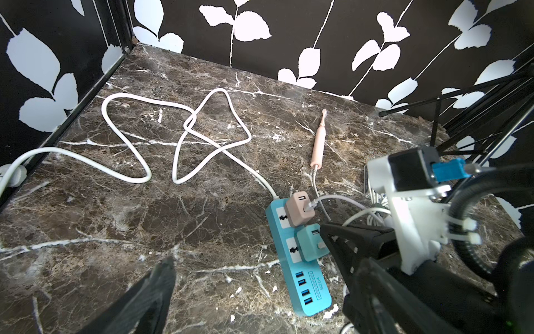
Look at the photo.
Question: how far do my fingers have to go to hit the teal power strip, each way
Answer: Right: 0.062 metres; down: 0.187 metres; forward: 0.097 metres

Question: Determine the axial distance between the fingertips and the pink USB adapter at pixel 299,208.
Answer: 0.161 metres

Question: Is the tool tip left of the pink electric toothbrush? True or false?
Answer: True

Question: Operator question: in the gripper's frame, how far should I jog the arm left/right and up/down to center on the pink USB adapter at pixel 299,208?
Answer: Right: 0.056 metres; down: 0.098 metres

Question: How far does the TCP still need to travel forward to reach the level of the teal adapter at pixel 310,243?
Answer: 0.123 metres

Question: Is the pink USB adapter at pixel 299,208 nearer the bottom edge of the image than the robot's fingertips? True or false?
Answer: False

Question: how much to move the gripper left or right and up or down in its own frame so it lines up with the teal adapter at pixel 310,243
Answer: Right: 0.067 metres; down: 0.125 metres

